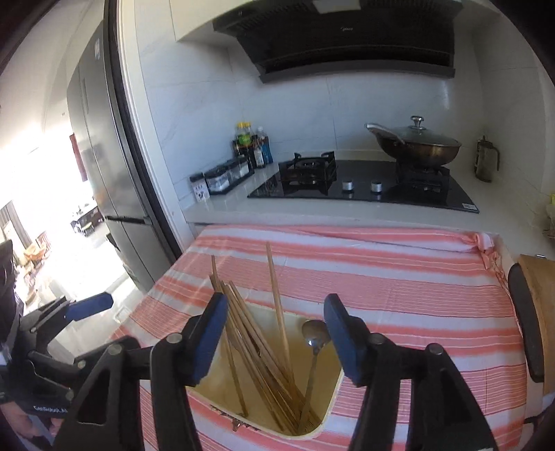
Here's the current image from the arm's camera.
camera depth of point 413,305	12 inches
point 312,133 behind point 391,122 (depth)	8 inches
est. distance point 391,122 to point 221,111	31 inches
